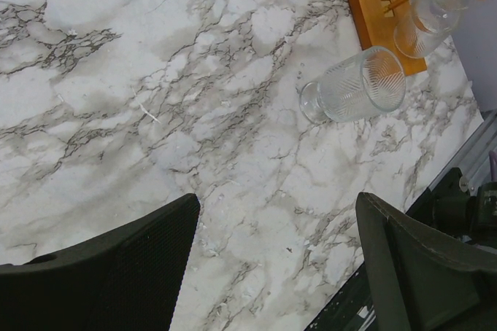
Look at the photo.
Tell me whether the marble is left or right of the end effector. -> left
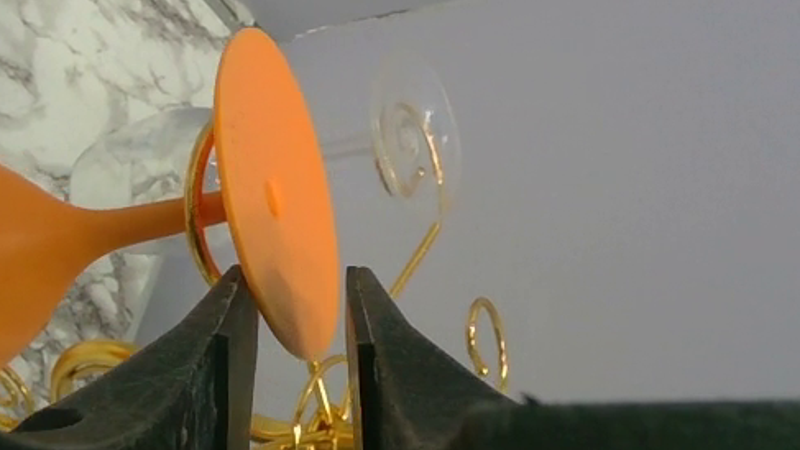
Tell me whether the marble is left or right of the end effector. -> left
